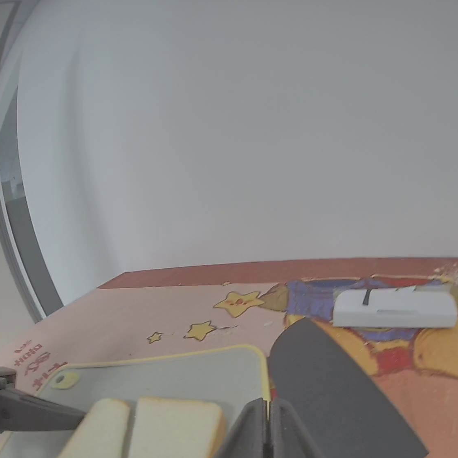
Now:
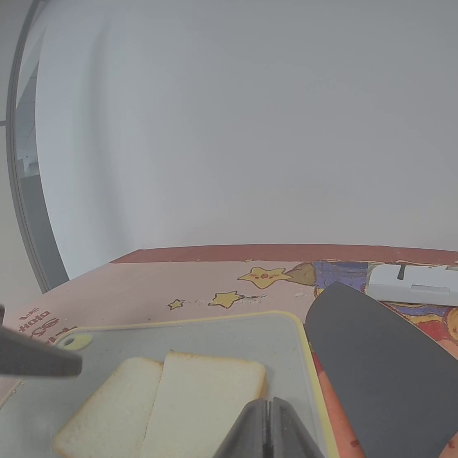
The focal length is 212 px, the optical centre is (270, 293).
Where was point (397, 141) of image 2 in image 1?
[368, 150]
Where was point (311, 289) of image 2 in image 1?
[281, 316]
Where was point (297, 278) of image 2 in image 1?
[270, 303]
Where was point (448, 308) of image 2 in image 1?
[417, 330]
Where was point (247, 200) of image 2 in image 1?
[223, 220]
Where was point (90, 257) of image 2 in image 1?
[80, 279]
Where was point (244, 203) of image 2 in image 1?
[221, 223]
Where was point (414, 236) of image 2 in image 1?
[392, 246]
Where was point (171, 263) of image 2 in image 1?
[154, 288]
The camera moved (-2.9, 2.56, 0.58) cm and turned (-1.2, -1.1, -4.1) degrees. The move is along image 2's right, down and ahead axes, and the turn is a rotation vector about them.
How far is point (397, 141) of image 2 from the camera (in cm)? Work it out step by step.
Match in image 1: (368, 150)
Lens distortion: too large to triangulate
Depth: about 26.1 cm
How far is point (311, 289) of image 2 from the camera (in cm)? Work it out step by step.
Match in image 1: (281, 316)
Lens distortion: small
Corrected for the turn = (281, 316) rotated by (1.2, 1.1, 4.1) degrees = (284, 312)
Disparity in x = 284 - 311 = -27 px
Pixels from centre = 284 - 270 = 14 px
Depth = (focal length * move right - pixels from centre * move ahead) / disparity = (212 * (-2.9) - 14 * 0.58) / (-27) = (-614.8 - 8.12) / (-27) = -622.92 / (-27) = 23.1 cm
